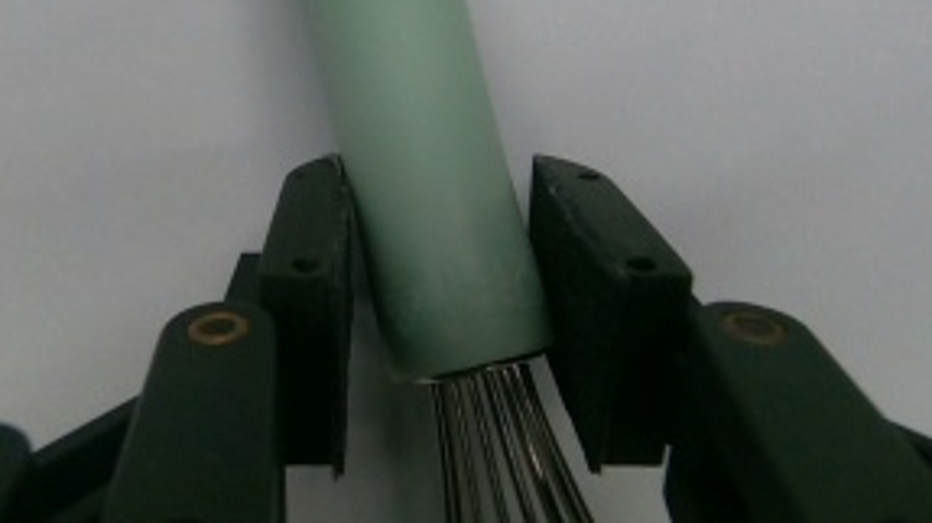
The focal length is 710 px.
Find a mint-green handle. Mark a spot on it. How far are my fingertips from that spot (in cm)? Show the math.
Where the fingertips would meet: at (427, 222), depth: about 11.4 cm
Mint-green handle: at (456, 277), depth: about 8.0 cm
Ahead = object depth - fingertip depth = 8.0 - 11.4 = -3.4 cm
Right of the fingertips: about 0.0 cm
Down from the fingertips: about 0.4 cm
Straight-line distance = sqrt(ahead^2 + right^2 + down^2) = sqrt((-3.4)^2 + 0.0^2 + 0.4^2) = 3.4 cm
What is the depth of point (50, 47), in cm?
11.4
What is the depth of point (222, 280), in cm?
10.9
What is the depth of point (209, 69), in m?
0.11
